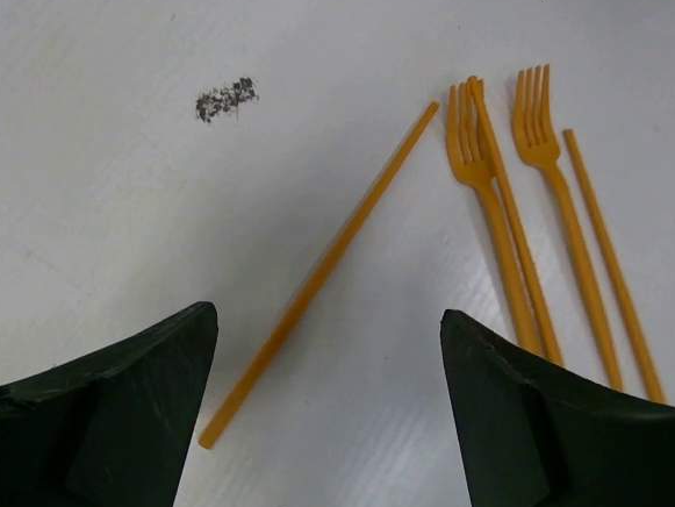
| depth difference (the surface at (516,190) farther than the surface at (152,352)) | 12.5 cm |
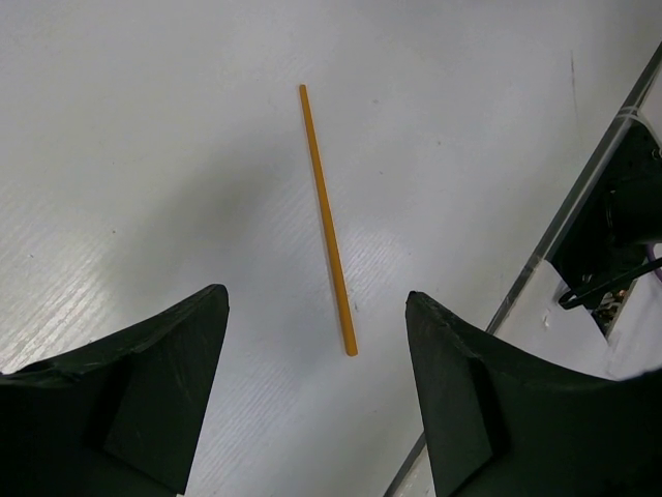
| depth difference (the surface at (464,253) farther than the surface at (107,311)) | 10.6 cm |
